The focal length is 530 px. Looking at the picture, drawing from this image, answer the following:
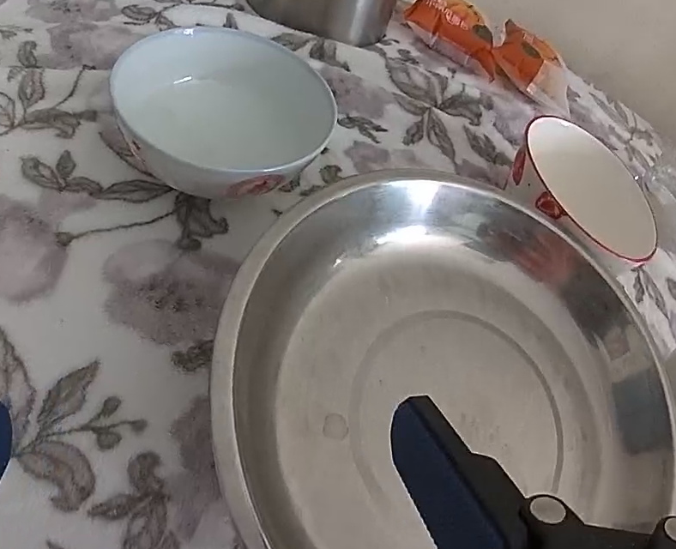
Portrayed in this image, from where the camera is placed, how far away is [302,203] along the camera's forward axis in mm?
217

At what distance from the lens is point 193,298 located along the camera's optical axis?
0.237 meters

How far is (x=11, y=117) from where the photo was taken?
254mm

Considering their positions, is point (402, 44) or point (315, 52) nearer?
point (315, 52)

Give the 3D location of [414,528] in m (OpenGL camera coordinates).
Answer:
(0.035, -0.099, -0.191)

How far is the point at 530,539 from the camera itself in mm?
74

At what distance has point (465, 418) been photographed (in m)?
0.225

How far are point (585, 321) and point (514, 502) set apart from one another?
0.698 feet

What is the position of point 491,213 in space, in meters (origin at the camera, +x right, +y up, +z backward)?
(0.081, 0.030, -0.265)

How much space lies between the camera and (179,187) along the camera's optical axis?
230 mm

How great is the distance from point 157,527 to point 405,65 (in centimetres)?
35.0

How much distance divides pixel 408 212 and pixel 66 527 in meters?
0.205

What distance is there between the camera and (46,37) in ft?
0.919

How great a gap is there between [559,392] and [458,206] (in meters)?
0.109

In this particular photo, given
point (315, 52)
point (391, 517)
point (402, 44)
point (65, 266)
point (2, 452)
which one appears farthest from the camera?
point (402, 44)

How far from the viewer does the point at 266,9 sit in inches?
14.94

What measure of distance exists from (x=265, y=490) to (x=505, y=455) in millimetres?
115

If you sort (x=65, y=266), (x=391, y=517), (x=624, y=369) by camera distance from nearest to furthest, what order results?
1. (x=391, y=517)
2. (x=65, y=266)
3. (x=624, y=369)

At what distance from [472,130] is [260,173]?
219mm

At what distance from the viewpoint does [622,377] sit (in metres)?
0.250

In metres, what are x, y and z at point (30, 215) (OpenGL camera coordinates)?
(-0.150, 0.029, -0.227)

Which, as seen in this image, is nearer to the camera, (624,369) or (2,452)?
(2,452)

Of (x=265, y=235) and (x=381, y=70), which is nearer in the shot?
(x=265, y=235)
